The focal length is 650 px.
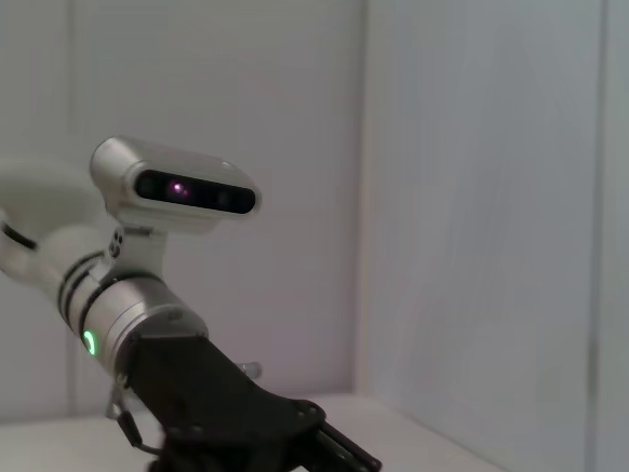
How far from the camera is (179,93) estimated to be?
773 millimetres

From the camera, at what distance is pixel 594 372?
0.577 metres

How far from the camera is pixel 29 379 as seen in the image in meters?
0.720

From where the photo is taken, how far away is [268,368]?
2.784 ft

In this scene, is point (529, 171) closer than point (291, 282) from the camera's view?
Yes

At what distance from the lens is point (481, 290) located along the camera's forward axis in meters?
0.699

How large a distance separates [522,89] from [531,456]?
1.177 feet

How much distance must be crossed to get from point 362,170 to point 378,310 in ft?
0.628

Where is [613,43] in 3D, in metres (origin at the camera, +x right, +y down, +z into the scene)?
(0.252, -0.162, 0.558)

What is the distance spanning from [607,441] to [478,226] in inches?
9.57

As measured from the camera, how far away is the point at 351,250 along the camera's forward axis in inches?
35.18

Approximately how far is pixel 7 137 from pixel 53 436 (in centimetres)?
31.4

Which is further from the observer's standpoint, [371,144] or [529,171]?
[371,144]

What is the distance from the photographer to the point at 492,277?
0.684 meters

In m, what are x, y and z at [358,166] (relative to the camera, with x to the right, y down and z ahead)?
(0.060, -0.094, 0.888)

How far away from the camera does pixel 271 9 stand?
81.6cm

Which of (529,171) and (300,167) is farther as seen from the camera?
(300,167)

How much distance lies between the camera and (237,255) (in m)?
0.819

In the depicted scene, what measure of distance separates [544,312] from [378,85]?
1.254 ft

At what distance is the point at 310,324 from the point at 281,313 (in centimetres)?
4.7

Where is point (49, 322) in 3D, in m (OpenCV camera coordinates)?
(-0.292, 0.095, 0.726)
